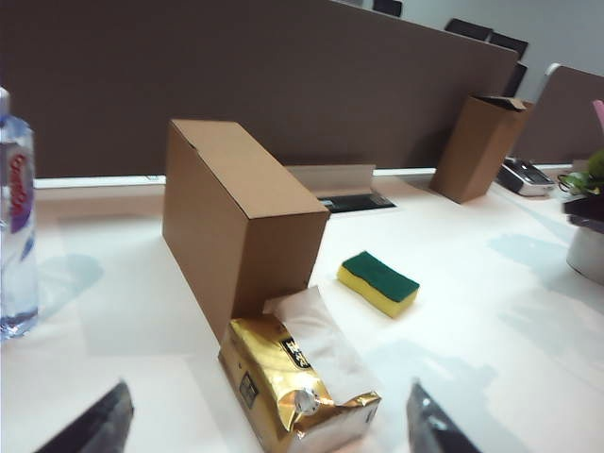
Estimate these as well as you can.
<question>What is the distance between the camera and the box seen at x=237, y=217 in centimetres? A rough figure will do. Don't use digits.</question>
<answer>Forty centimetres</answer>
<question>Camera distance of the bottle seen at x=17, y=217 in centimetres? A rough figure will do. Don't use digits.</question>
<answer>Thirty-five centimetres</answer>
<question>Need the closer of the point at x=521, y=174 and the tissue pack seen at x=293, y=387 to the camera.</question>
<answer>The tissue pack seen at x=293, y=387</answer>
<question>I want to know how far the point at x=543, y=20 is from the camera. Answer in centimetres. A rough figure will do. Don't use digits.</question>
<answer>Three hundred seventy-two centimetres</answer>
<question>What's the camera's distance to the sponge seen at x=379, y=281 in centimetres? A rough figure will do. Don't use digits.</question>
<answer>Sixty-one centimetres</answer>
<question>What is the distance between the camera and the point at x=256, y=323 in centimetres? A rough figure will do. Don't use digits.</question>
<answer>Forty-three centimetres</answer>
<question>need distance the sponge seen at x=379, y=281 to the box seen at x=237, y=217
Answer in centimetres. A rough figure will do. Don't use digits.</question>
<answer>Twenty-eight centimetres</answer>
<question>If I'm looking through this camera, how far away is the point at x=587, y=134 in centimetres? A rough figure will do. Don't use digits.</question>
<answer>One hundred fifty-nine centimetres</answer>
